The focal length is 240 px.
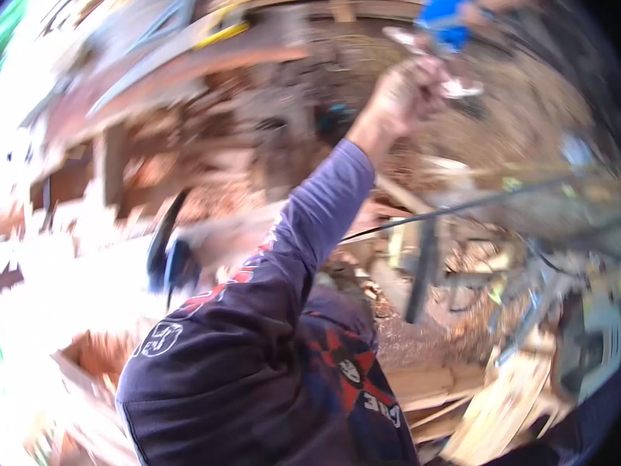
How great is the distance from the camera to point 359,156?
31.0 cm

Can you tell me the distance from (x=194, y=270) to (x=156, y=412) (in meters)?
0.621

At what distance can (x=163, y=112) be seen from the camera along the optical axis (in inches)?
41.91

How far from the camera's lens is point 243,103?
3.547 feet

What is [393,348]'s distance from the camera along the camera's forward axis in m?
1.526

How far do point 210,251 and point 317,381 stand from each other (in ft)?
1.910

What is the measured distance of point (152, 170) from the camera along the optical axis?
3.875 ft

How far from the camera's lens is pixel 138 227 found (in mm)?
712

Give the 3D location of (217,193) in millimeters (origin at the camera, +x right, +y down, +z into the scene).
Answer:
(-562, -239, 1354)

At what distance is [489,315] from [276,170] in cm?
197.9

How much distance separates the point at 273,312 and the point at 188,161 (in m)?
1.198

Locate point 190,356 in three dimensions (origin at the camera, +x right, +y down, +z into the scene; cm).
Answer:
(-8.2, 8.6, 13.5)

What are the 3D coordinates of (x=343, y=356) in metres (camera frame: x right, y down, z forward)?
(0.059, 0.204, 0.357)

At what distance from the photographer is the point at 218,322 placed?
17.4 centimetres

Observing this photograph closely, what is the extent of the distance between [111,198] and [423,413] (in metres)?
2.148

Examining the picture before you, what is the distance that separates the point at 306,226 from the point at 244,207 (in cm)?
114.2

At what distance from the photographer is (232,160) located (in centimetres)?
106.8

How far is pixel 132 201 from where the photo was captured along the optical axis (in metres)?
1.216

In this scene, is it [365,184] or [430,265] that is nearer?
[365,184]
